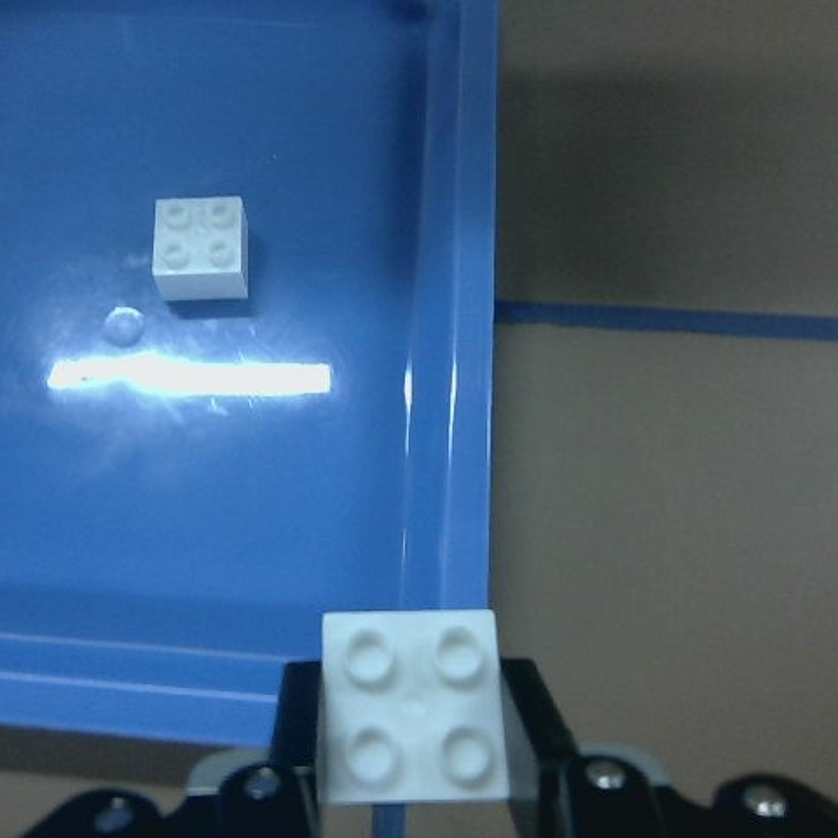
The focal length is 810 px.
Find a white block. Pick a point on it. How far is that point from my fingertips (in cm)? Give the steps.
Where the fingertips would meet: at (408, 711), depth ≈ 16.0 cm
White block: at (412, 728), depth ≈ 14.0 cm
Ahead = object depth - fingertip depth = 14.0 - 16.0 = -2.0 cm
Right of the fingertips ≈ -0.1 cm
Down from the fingertips ≈ -0.4 cm
Distance = sqrt(ahead^2 + right^2 + down^2) = sqrt((-2.0)^2 + (-0.1)^2 + (-0.4)^2) = 2.0 cm
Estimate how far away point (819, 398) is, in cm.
28.7
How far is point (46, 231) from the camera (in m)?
0.318
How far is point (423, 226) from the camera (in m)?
0.315
